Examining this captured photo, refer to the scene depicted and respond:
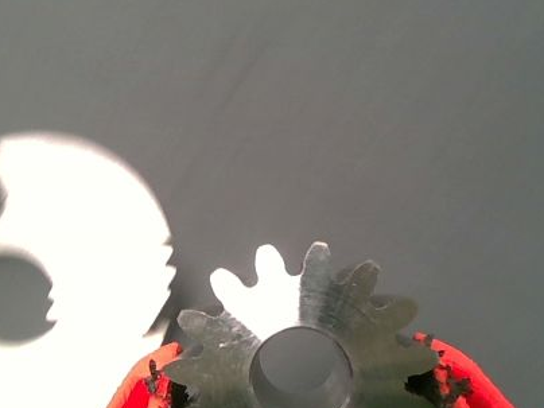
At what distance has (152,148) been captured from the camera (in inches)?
9.55

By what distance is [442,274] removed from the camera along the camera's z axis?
0.735 ft

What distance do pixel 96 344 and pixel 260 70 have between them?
0.146 metres

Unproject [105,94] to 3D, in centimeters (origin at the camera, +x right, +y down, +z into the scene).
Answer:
(-8.0, -5.3, 24.9)

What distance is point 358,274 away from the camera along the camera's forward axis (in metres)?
0.082

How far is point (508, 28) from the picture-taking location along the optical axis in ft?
0.822

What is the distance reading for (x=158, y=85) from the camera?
250mm

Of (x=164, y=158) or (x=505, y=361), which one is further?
(x=164, y=158)

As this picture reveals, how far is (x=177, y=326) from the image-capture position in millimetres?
219

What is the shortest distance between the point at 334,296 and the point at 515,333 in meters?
0.168

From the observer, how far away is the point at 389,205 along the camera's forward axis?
0.232m

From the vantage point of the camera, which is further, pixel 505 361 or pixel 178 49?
pixel 178 49

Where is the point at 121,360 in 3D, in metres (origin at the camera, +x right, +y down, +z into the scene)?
(-0.065, 0.067, 0.218)

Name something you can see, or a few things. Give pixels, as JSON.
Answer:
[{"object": "smaller gear", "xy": [299, 373]}]

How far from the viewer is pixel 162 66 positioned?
9.90 inches

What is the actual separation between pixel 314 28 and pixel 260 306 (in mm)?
201

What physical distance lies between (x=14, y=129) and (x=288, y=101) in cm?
13.1

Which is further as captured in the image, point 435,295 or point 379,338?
point 435,295
